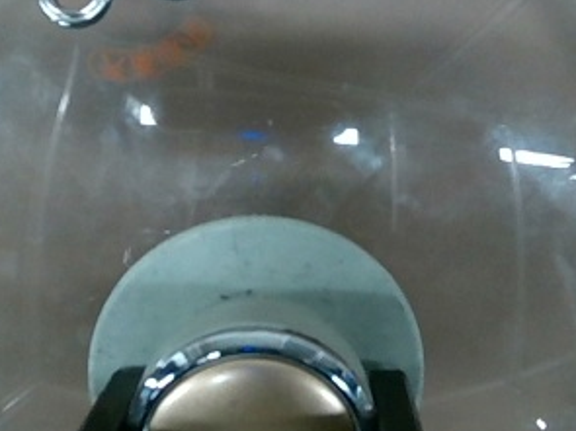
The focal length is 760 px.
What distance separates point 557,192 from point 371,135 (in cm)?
5.5

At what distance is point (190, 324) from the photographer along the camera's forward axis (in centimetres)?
14.2

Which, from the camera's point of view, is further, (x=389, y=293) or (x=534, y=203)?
(x=534, y=203)

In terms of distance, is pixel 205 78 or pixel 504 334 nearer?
pixel 205 78

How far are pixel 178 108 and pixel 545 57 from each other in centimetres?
10.0

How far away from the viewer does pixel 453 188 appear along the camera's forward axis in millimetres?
213

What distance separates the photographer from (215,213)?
0.215 meters

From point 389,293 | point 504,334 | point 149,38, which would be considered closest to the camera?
point 389,293

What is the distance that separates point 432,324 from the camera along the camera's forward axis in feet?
0.739

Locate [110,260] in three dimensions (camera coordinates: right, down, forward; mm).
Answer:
(-50, 12, 219)

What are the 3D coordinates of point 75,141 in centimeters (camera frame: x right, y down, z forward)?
(-5.8, -2.1, 20.7)

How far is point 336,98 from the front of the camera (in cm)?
20.5

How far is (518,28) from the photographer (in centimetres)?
19.5

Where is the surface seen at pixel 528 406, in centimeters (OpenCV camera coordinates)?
(7.0, 5.5, 22.7)

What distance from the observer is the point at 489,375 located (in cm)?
22.8

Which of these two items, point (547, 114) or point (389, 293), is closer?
point (389, 293)

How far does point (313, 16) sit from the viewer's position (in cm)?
19.6

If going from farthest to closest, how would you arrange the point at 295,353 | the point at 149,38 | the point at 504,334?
the point at 504,334, the point at 149,38, the point at 295,353

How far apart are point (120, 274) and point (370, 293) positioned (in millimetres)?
94

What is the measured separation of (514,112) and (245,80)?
74 mm

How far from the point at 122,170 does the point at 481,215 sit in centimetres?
10.2

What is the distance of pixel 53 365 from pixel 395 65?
13.0cm

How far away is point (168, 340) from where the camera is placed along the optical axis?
14.1 cm
